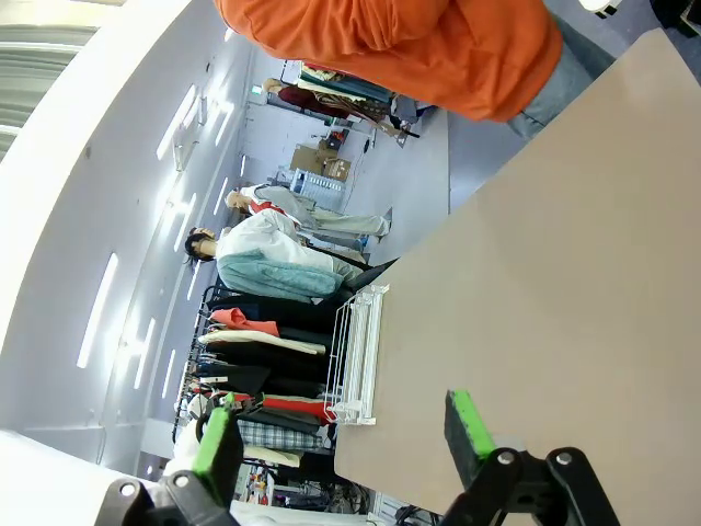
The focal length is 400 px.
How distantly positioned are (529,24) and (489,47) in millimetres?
81

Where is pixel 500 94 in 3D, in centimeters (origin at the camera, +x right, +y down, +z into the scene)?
(25.7, -29.9, 58.3)

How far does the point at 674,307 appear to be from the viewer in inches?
10.11

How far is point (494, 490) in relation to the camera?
7.9cm

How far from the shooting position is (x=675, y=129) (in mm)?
270

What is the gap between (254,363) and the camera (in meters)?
1.67

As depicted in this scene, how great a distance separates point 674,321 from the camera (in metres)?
0.25

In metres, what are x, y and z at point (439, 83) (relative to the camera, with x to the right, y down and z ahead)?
(0.156, -0.315, 0.594)

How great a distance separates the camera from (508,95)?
584 mm

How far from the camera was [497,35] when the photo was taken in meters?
0.51

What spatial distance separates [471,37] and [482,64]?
49 mm

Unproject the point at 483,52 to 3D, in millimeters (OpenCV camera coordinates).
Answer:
(216, -348, 530)

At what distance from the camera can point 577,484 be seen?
0.07m

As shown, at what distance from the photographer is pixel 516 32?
499 millimetres
